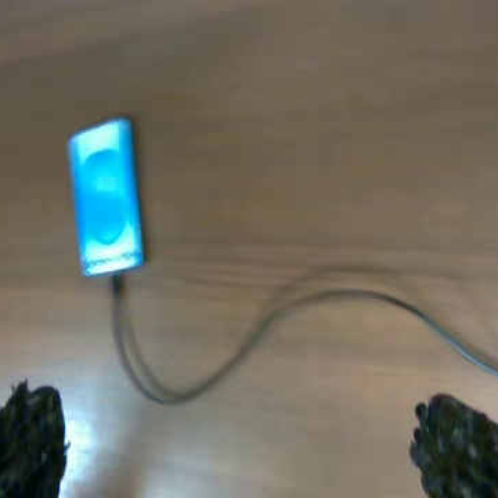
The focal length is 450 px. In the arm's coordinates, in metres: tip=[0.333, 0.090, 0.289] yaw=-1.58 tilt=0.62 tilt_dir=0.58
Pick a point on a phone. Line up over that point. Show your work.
Phone: at (103, 144)
Where the gripper would land: (380, 315)
Error right in the image ≈ -0.284 m
Error up in the image ≈ 0.172 m
Image right, in the arm's axes = (cos(yaw), sin(yaw)) = (cos(-1.58), sin(-1.58)) = (-0.009, -1.000)
Image up, in the arm's axes = (-sin(yaw), cos(yaw)) = (1.000, -0.009)
Move = error right × image right + error up × image up = -0.284 × (-0.009, -1.000) + 0.172 × (1.000, -0.009) = (0.175, 0.282) m
Target = tip + move = (0.333, 0.090) + (0.175, 0.282) = (0.508, 0.372) m
Distance to move = √(0.175² + 0.282²) = 0.332 m
Lined up before moving (within 0.02 m)? 0.332 ≥ 0.02, so no
